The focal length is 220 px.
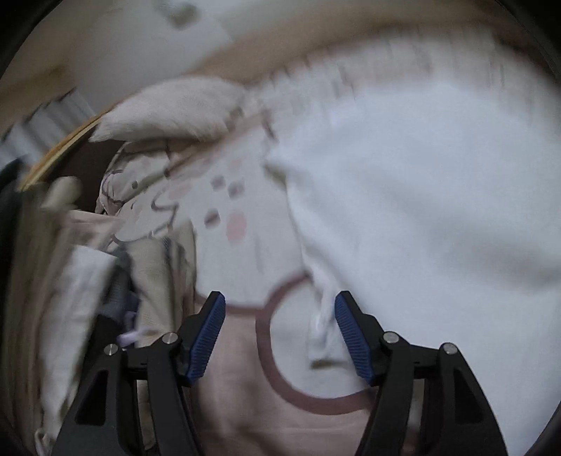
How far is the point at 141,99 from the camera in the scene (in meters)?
0.383

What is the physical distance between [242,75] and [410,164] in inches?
30.07

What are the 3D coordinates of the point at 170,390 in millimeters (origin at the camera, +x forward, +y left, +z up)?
(45, 32, -44)

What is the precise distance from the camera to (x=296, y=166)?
213 millimetres

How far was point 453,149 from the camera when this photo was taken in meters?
0.128

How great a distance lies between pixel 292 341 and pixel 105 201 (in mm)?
621

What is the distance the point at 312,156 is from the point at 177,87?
480mm

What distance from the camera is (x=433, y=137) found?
0.478 feet

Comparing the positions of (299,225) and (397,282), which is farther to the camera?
(299,225)

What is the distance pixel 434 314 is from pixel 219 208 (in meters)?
0.241

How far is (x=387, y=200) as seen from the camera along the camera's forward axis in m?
0.142

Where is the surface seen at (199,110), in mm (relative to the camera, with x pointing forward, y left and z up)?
(394, 176, 287)

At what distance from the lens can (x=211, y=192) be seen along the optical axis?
0.949 feet

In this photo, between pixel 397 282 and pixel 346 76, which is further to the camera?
pixel 346 76

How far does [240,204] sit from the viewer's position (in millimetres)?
236

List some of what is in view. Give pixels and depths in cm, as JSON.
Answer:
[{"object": "patterned bed sheet", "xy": [245, 252], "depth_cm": 18.8}, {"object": "white garment", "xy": [402, 197], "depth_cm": 13.6}]

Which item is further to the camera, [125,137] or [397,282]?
[125,137]

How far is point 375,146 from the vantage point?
0.579 feet
